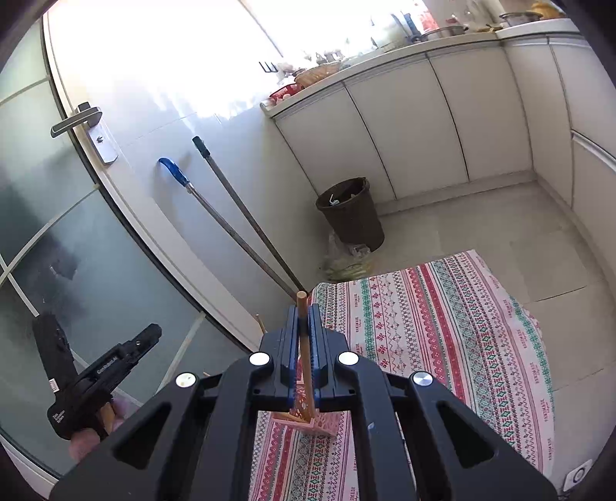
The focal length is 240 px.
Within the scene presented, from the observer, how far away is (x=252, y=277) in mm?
770

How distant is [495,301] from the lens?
338 millimetres

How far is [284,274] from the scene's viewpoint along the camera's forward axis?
882 mm

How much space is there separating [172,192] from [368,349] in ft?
2.054

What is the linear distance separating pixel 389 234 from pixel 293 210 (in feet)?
1.570

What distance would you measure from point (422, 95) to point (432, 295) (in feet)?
2.814

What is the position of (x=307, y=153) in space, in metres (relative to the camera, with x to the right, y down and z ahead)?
(0.020, -0.515, 1.135)

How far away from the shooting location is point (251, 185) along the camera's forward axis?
86.9 cm

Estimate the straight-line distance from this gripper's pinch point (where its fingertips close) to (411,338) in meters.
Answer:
0.354

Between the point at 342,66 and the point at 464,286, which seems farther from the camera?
the point at 342,66

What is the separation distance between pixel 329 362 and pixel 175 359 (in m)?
0.461

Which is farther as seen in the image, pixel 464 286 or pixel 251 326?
pixel 251 326

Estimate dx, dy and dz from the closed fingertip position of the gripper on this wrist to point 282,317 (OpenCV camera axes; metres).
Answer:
(-0.081, 0.190, 0.711)

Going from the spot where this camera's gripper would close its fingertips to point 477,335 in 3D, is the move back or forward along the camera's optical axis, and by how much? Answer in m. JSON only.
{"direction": "forward", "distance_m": 0.185}

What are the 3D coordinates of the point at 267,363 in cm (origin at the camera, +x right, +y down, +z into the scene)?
(-1.2, 3.7, 7.4)

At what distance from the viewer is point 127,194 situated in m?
0.370

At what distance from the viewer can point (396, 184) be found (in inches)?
42.85

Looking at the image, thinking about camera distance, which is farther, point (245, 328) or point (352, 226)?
point (352, 226)

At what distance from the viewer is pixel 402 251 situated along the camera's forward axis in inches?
38.60

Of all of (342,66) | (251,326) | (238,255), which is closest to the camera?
(251,326)

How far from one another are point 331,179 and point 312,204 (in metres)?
0.168

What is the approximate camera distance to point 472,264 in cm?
43.6

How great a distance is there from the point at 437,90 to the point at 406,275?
2.740ft

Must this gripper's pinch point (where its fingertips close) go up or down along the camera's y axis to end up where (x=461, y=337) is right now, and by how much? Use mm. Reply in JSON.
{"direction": "down", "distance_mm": 108}

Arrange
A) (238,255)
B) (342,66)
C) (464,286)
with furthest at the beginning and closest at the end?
1. (342,66)
2. (238,255)
3. (464,286)

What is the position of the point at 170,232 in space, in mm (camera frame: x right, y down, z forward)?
(-288, -49, 455)

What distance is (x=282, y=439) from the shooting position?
0.355 metres
